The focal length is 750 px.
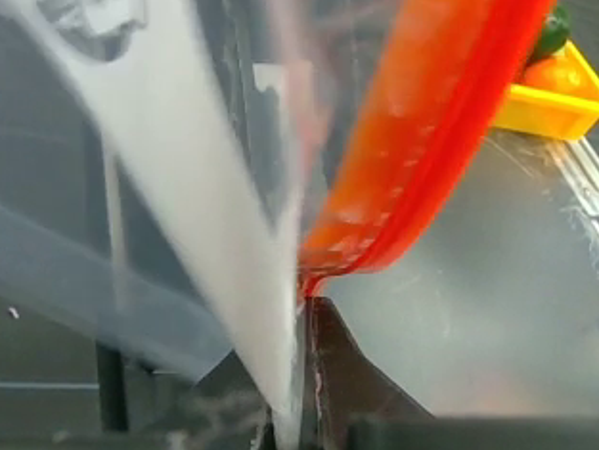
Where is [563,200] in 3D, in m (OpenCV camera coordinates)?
(0.282, -0.027, 0.796)

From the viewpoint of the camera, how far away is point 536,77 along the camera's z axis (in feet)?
2.692

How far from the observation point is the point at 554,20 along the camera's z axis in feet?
2.611

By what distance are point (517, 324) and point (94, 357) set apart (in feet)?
1.148

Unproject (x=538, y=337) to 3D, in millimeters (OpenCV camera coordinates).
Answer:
(199, 94, 622)

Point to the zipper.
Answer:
(504, 2)

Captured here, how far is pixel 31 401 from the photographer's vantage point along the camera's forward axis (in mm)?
413

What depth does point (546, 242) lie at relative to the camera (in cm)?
72.6

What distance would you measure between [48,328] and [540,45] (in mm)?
595

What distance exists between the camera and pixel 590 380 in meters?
0.613

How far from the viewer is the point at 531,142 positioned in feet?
2.799

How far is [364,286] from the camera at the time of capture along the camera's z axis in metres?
0.578

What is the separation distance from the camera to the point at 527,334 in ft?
2.029
